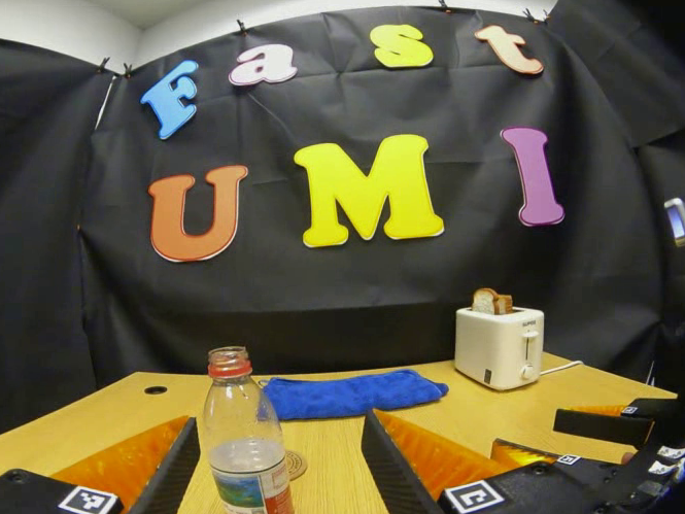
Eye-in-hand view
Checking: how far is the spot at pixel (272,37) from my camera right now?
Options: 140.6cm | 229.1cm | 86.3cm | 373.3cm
86.3cm
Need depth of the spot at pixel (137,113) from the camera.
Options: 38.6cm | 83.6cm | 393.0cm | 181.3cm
83.6cm
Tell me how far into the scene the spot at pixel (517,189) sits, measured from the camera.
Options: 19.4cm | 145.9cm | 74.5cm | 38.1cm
74.5cm
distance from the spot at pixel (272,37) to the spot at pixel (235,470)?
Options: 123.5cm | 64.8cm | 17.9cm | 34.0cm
123.5cm
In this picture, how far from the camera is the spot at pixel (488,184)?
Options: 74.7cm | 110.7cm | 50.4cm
74.7cm
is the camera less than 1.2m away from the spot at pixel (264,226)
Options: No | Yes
Yes
